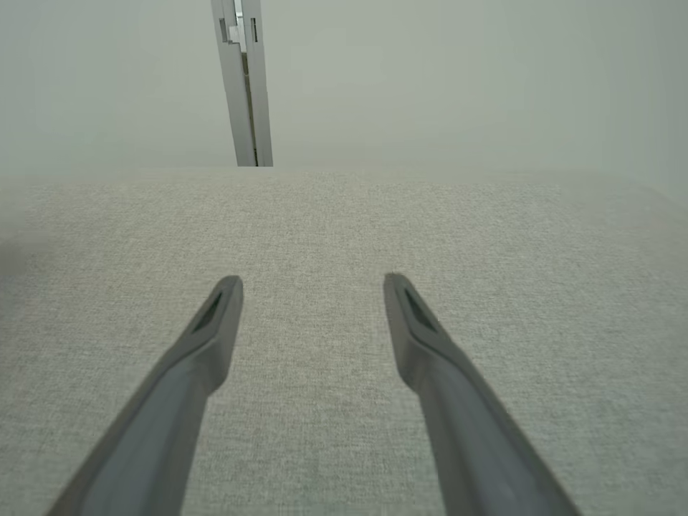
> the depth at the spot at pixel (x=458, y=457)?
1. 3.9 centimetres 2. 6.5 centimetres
2. 6.5 centimetres
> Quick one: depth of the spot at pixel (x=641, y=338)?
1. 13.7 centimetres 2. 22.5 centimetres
2. 22.5 centimetres
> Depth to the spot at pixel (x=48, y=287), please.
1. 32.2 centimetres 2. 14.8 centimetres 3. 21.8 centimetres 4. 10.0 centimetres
3. 21.8 centimetres
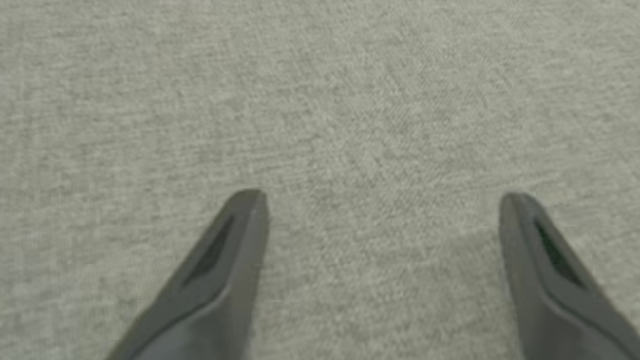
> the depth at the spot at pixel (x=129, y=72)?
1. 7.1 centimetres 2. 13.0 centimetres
2. 13.0 centimetres
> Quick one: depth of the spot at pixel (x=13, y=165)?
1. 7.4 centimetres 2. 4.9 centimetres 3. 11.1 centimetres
3. 11.1 centimetres
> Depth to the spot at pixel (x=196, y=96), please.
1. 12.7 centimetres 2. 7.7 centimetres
1. 12.7 centimetres
